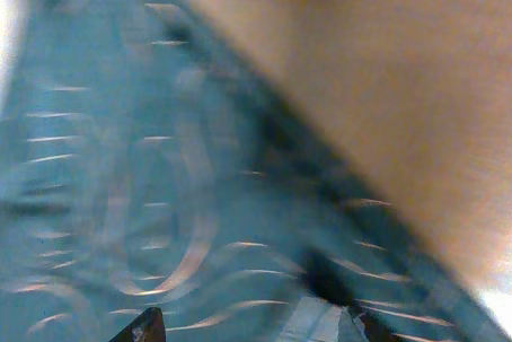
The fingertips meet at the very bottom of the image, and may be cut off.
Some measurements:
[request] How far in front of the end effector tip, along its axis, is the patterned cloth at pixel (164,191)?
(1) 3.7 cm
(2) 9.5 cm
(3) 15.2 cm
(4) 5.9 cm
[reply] (2) 9.5 cm
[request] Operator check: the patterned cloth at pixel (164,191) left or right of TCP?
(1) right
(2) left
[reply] (2) left
